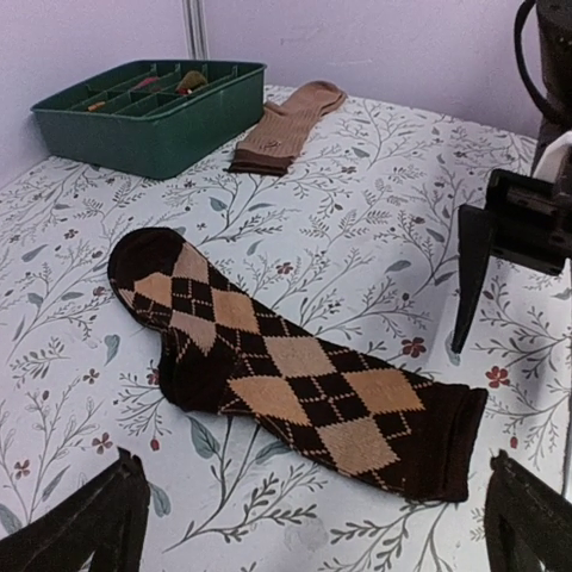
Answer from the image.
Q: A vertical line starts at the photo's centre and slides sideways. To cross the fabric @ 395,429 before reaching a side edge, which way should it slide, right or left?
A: right
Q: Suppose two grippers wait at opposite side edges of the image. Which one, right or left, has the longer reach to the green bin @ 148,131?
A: right
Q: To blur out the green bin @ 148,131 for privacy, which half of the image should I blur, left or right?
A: left
